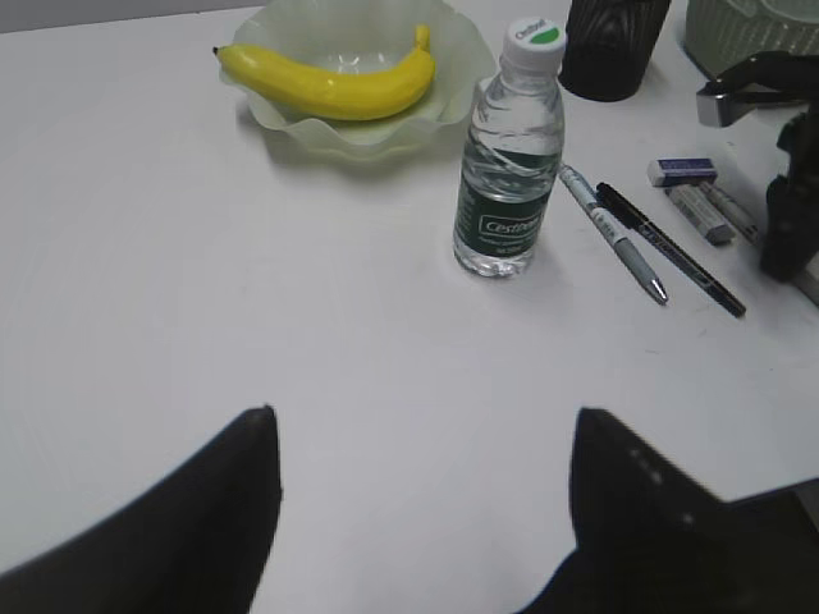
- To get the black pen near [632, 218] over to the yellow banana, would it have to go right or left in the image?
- left
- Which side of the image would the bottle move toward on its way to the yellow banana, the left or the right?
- left
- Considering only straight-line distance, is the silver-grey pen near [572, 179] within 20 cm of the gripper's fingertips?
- no
